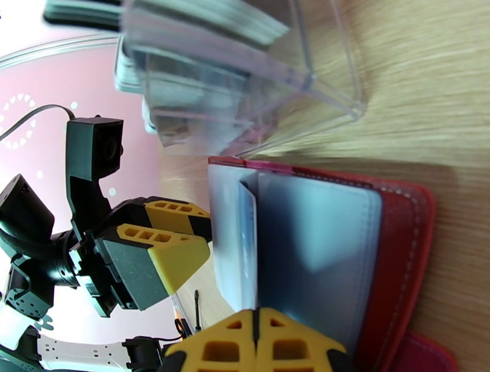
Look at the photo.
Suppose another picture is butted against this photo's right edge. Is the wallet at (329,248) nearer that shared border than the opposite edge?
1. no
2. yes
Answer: 2. yes
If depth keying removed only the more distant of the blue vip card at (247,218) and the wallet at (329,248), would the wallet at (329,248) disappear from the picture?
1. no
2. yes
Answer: 1. no
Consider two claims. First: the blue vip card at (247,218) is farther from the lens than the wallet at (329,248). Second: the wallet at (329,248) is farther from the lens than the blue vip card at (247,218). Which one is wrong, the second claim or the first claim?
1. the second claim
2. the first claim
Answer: 1. the second claim
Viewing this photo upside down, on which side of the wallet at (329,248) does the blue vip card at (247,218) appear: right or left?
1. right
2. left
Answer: 1. right
